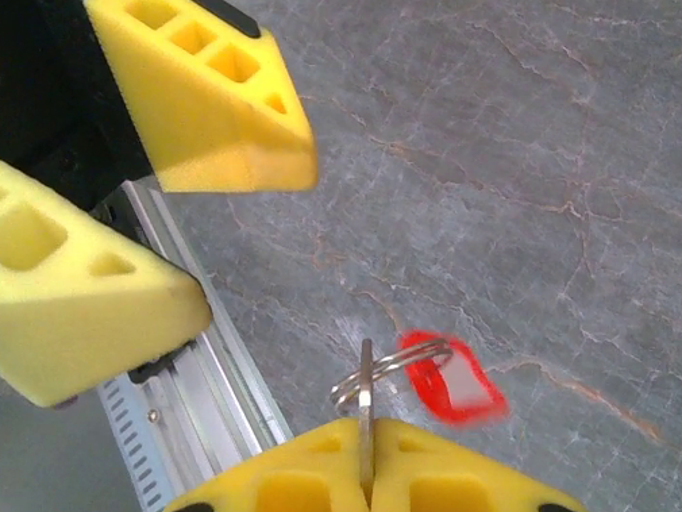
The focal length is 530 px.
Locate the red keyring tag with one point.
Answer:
(454, 380)

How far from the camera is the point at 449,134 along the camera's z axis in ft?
1.16

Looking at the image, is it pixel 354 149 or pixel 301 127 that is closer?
pixel 301 127

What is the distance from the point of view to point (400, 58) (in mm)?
382

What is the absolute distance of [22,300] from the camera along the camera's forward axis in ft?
0.27

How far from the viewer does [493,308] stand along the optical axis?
1.046 ft

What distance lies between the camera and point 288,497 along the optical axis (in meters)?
0.07

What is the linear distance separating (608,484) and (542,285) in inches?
4.40

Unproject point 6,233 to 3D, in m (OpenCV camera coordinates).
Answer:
(-0.054, -0.004, 0.089)

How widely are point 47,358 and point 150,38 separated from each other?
71mm

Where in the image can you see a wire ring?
(395, 360)

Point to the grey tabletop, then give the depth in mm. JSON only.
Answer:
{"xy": [612, 129], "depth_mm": 300}

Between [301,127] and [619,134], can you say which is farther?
[619,134]

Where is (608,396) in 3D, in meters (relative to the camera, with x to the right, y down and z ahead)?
(0.146, 0.077, 0.280)

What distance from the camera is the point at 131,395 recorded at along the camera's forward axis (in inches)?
18.22

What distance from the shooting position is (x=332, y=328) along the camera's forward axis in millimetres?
373

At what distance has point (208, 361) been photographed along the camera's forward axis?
42.5 cm

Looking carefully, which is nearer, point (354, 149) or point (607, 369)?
point (607, 369)

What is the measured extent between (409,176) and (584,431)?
0.19 m

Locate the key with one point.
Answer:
[366,393]

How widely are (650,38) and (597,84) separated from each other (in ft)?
0.13
